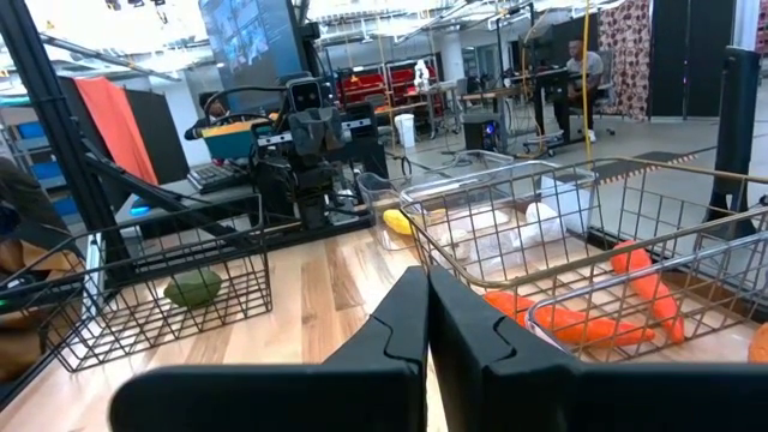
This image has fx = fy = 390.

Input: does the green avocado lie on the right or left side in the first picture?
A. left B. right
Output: A. left
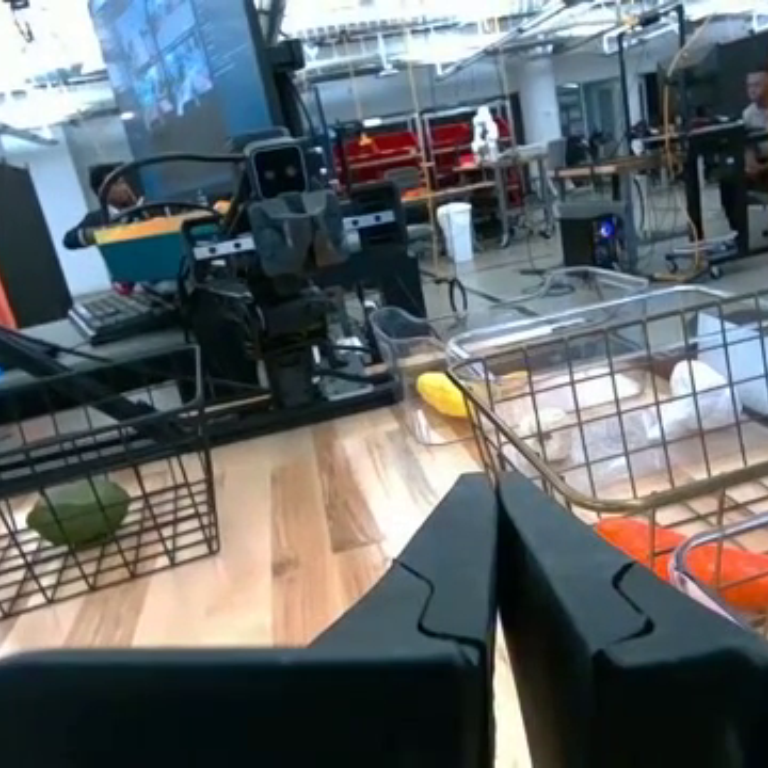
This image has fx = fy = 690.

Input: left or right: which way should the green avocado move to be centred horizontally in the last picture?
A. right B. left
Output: A. right
